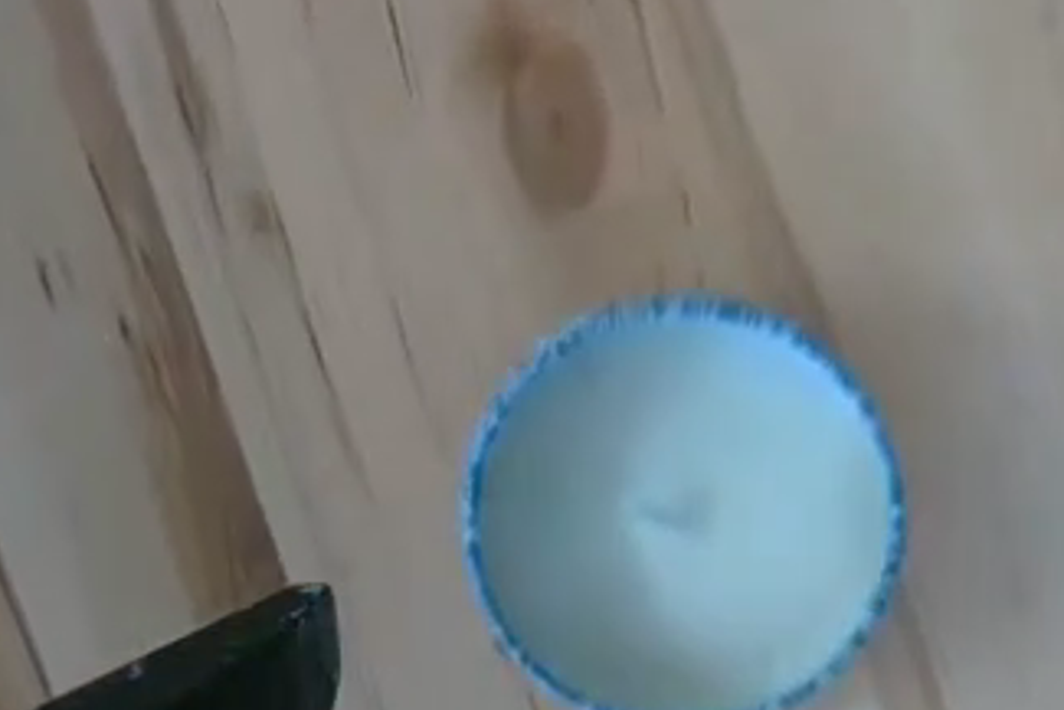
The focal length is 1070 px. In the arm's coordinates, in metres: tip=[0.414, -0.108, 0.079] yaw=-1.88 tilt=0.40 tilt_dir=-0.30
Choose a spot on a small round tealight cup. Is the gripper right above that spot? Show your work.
Small round tealight cup: pixel (679, 498)
Going straight down, the gripper lands at: (699, 623)
Error right in the image ~ -0.003 m
Error up in the image ~ 0.018 m
Image right, in the arm's axes = (cos(yaw), sin(yaw)) = (cos(-1.88), sin(-1.88)) = (-0.304, -0.953)
Image up, in the arm's axes = (-sin(yaw), cos(yaw)) = (0.953, -0.304)
Move = error right * image right + error up * image up = -0.003 * (-0.304, -0.953) + 0.018 * (0.953, -0.304) = (0.018, -0.003) m
Target = tip + move = (0.414, -0.108) + (0.018, -0.003) = (0.432, -0.111) m
Length of the move = sqrt(0.018**2 + (-0.003)**2) = 0.018 m
Lined up (within 0.02 m)? 0.018 < 0.02, so yes
